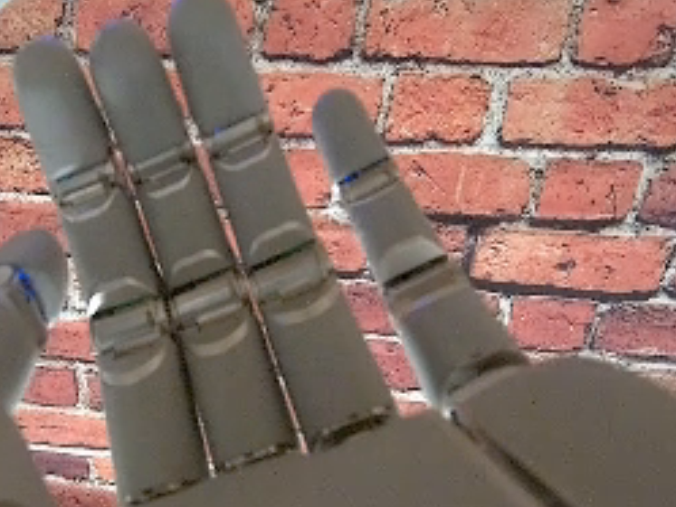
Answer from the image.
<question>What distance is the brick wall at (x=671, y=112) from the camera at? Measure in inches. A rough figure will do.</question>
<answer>27</answer>
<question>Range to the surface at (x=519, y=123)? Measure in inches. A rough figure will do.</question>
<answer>27</answer>
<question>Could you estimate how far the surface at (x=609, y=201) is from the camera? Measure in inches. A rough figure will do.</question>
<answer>28</answer>
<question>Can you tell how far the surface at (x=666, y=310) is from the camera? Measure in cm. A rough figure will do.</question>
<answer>76</answer>
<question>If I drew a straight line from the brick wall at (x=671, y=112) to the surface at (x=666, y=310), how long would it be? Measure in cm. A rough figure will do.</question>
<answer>19</answer>
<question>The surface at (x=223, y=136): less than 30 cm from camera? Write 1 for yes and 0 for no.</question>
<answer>1</answer>
